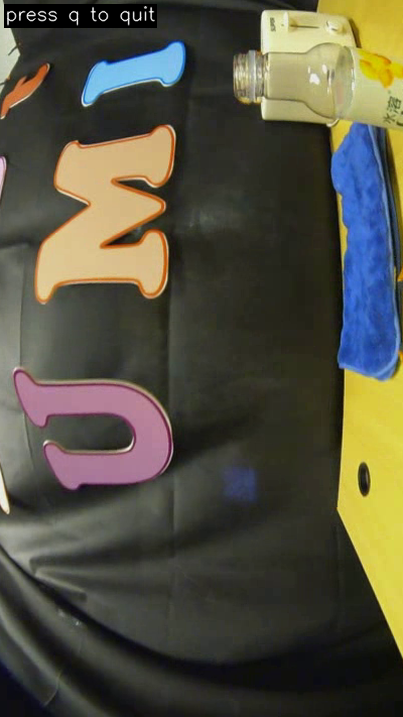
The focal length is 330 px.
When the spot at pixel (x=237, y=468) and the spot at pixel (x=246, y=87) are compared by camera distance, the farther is the spot at pixel (x=237, y=468).
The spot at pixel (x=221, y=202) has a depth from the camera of 20.1 in.
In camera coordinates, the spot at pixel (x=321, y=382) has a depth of 20.5 in.
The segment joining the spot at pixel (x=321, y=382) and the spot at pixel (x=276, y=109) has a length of 19.5 in.
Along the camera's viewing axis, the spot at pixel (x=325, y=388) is 20.5 in out.
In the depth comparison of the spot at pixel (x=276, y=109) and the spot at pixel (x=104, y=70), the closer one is the spot at pixel (x=276, y=109).
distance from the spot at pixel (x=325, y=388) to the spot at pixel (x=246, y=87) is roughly 19.1 in
